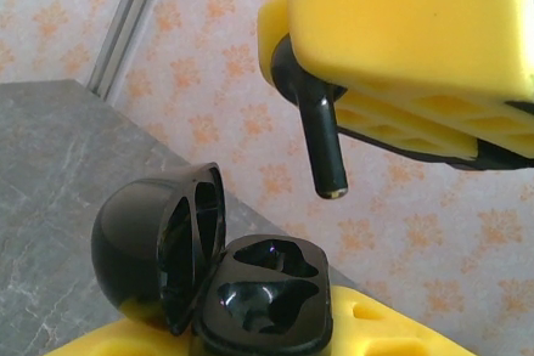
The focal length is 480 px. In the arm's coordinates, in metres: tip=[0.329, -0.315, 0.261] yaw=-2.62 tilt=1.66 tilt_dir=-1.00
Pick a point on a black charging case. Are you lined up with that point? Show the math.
Black charging case: at (260, 311)
Where the gripper would land, going straight down: (258, 321)
Error right in the image ≈ -0.004 m
Error up in the image ≈ -0.011 m (measured parallel to the ground, though from here the point appears above the landing spot)
Image right, in the arm's axes = (cos(yaw), sin(yaw)) = (cos(-2.62), sin(-2.62)) = (-0.867, -0.498)
Image up, in the arm's axes = (-sin(yaw), cos(yaw)) = (0.498, -0.867)
Move = error right × image right + error up × image up = -0.004 × (-0.867, -0.498) + (-0.011) × (0.498, -0.867) = (-0.002, 0.012) m
Goal = tip + move = (0.329, -0.315) + (-0.002, 0.012) = (0.327, -0.303) m
Distance to move = √((-0.002)² + 0.012²) = 0.012 m
Lined up (within 0.02 m)? 0.012 < 0.02, so yes
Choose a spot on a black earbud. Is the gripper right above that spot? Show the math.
Black earbud: at (316, 130)
Where the gripper would land, going straight down: (258, 321)
Error right in the image ≈ -0.008 m (measured parallel to the ground, though from here the point appears right of the landing spot)
Error up in the image ≈ 0.004 m
Image right, in the arm's axes = (cos(yaw), sin(yaw)) = (cos(-2.62), sin(-2.62)) = (-0.867, -0.498)
Image up, in the arm's axes = (-sin(yaw), cos(yaw)) = (0.498, -0.867)
Move = error right × image right + error up × image up = -0.008 × (-0.867, -0.498) + 0.004 × (0.498, -0.867) = (0.009, 0.001) m
Goal = tip + move = (0.329, -0.315) + (0.009, 0.001) = (0.338, -0.314) m
Distance to move = √(0.009² + 0.001²) = 0.009 m
Lined up (within 0.02 m)? 0.009 < 0.02, so yes
